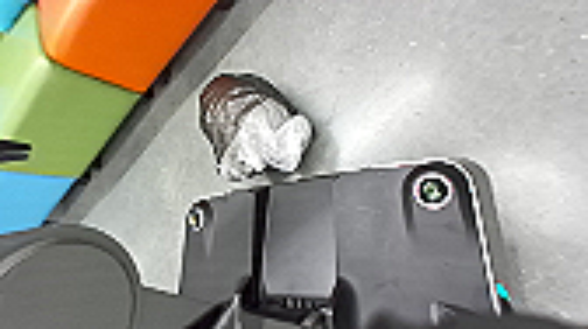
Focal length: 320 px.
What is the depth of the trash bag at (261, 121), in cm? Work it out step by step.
Real size ≈ 26.8 cm
Edges: (205, 132), (298, 114)
Size in the image = √((298 - 205)² + (132 - 114)²) = 95 px
Distance from the camera = focal length · real size / size in the image = 320 · 26.8 / 95 = 90.3 cm
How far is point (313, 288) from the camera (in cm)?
59.3
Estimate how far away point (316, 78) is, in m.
0.979
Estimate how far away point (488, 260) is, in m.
0.431
